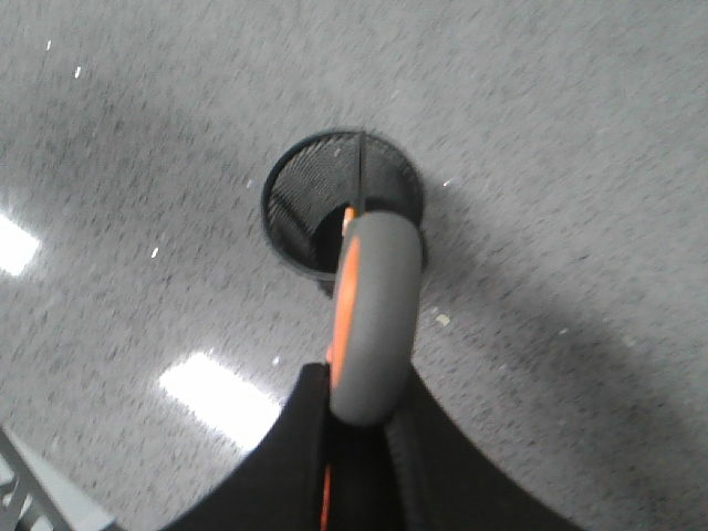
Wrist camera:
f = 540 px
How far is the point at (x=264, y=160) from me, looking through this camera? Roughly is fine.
It's 41 centimetres away.
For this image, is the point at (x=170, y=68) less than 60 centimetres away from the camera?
yes
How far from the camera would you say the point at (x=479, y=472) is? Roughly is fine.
Looks like 7 centimetres.
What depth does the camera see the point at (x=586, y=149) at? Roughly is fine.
Roughly 37 centimetres from the viewpoint.
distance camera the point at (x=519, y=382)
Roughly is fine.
About 33 centimetres.
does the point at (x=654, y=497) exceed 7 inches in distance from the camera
yes
